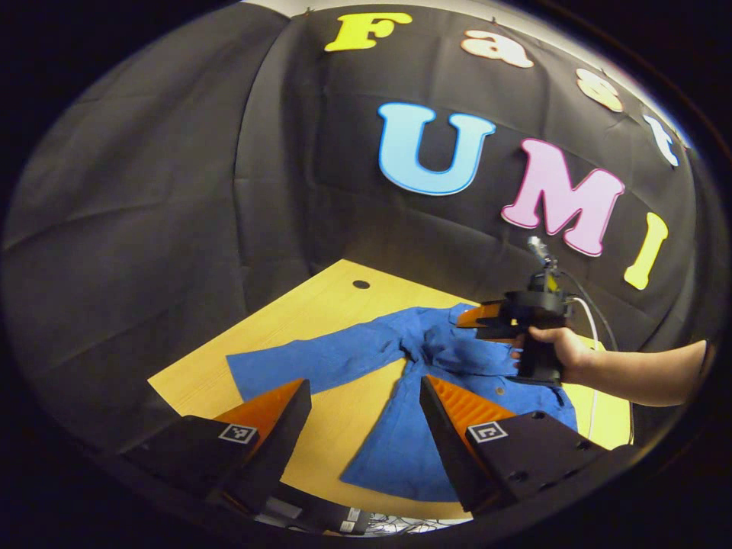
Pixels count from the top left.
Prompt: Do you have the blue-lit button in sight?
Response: No.

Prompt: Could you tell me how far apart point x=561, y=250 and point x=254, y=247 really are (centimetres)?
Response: 98 cm.

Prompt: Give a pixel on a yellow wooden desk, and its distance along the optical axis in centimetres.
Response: x=302, y=313, 53 cm

